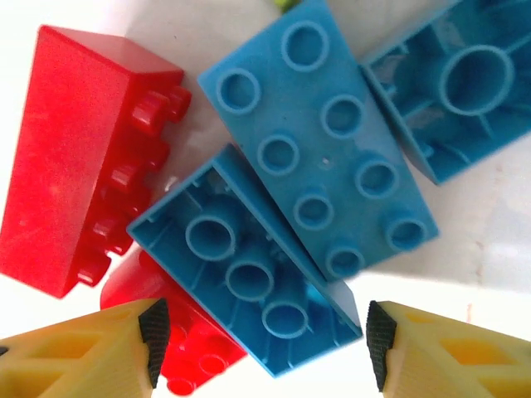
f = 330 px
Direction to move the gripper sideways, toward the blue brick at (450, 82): right.
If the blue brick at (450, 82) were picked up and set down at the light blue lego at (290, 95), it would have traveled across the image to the left.
